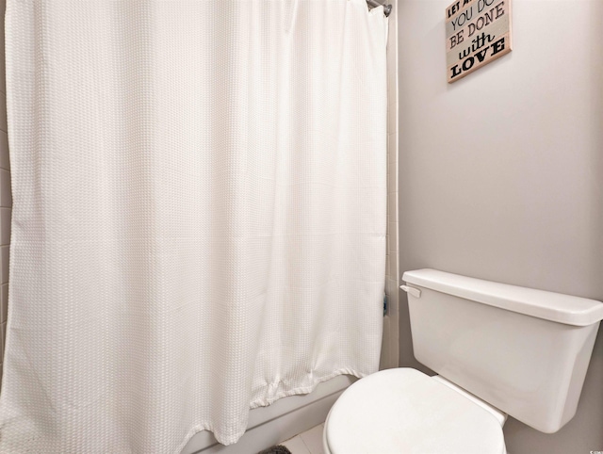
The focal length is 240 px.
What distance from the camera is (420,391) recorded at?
0.69 metres

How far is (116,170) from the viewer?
0.67m

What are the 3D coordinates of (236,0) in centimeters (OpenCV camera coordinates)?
(-21, -71, 75)

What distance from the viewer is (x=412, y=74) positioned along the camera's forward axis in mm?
1021

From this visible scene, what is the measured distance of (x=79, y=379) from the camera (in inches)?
24.4

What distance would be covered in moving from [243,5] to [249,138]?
0.42 metres

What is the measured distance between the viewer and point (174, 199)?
2.35 feet

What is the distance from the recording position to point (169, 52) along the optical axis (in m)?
0.71

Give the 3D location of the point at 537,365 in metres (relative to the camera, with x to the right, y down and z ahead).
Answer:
(0.57, 0.33, 0.58)

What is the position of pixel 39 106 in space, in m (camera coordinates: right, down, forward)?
(-0.63, -0.29, 0.58)

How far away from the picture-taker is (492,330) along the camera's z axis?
653mm

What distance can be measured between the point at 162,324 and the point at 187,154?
19.7 inches

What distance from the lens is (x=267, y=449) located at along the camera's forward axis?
92cm

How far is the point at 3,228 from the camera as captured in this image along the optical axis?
59 cm

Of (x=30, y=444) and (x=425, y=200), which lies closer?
(x=30, y=444)

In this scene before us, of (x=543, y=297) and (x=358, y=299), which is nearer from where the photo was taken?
(x=543, y=297)

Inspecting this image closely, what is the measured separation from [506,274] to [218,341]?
933 mm

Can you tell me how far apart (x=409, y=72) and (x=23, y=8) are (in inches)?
48.3

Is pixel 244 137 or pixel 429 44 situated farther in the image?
pixel 429 44

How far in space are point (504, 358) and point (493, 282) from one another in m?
0.23

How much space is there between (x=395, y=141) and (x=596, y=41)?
596 millimetres
